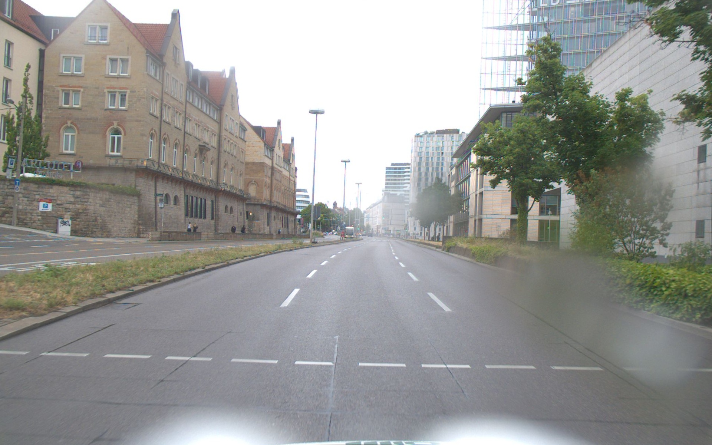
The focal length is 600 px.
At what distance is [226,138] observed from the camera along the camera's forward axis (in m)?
79.1

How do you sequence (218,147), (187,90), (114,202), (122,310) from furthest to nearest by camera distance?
(218,147)
(187,90)
(114,202)
(122,310)

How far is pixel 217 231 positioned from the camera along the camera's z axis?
76.6 m

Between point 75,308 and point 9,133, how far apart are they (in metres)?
49.8

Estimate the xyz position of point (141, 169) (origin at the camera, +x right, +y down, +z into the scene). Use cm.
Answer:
(-1967, -419, 5344)

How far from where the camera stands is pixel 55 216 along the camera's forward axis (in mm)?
42625

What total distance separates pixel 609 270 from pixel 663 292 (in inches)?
86.9

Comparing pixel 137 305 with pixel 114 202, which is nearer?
pixel 137 305

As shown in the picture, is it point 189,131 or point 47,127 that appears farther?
point 189,131

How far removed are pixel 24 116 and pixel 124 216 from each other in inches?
519

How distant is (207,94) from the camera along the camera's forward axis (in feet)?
250

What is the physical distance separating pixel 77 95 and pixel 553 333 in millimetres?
55962

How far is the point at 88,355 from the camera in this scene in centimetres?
652

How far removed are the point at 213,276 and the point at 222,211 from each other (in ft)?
207

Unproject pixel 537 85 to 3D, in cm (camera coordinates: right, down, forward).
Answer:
(666, -483, 2276)

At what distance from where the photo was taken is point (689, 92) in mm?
14255

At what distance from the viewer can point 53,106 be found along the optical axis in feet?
180

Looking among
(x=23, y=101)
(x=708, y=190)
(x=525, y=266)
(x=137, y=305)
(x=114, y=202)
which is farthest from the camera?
(x=23, y=101)

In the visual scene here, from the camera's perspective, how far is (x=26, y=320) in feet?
27.0

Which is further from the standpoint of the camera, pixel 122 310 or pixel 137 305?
pixel 137 305

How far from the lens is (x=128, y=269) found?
610 inches

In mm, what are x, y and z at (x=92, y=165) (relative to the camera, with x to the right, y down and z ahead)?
(-24456, -4651, 54414)

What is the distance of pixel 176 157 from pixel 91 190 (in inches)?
746
